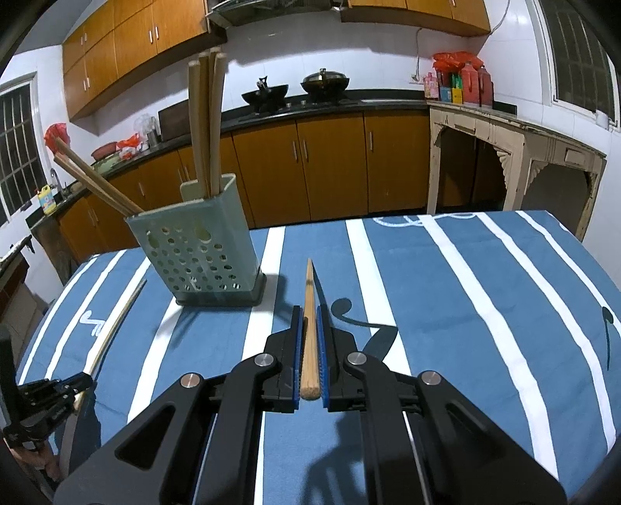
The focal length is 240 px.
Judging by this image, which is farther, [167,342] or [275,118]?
[275,118]

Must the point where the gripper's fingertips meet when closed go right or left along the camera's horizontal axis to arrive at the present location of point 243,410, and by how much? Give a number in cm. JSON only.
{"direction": "left", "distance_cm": 1.9}

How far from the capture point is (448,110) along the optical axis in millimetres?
872

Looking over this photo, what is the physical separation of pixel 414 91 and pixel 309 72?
2.784 ft

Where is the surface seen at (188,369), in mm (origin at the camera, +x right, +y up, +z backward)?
(-132, -126, -211)

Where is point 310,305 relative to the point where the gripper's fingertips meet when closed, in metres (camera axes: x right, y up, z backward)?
(-0.001, 0.006, -0.007)

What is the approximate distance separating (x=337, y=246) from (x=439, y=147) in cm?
122.1

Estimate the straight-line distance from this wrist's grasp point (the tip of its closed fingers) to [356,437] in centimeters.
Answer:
11.8

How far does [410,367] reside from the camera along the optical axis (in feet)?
0.62

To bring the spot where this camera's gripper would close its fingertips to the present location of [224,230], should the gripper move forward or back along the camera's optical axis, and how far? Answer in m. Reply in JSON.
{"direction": "forward", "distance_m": 0.087}

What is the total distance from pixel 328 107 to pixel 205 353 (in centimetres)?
134.5

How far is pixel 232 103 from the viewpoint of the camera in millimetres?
1564

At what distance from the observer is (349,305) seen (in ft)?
0.86

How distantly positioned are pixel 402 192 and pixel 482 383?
1.46m

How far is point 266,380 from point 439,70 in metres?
2.15

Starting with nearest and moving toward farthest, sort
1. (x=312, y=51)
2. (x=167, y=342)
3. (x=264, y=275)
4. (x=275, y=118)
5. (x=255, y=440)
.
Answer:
(x=255, y=440)
(x=167, y=342)
(x=264, y=275)
(x=275, y=118)
(x=312, y=51)

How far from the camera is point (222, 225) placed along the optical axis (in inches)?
8.35

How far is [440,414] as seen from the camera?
0.152ft

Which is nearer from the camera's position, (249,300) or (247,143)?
(249,300)

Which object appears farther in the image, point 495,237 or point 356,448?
point 495,237

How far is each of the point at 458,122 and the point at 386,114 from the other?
449mm

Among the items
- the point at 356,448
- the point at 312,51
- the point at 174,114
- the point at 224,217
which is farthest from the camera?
the point at 174,114

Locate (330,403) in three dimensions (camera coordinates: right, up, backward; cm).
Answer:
(0.6, -4.5, -6.1)

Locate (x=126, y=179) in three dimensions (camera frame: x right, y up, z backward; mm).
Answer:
(-1361, 540, -1327)

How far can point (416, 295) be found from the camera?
26.0cm

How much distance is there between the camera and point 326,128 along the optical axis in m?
1.22

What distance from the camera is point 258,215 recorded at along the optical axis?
61.42 inches
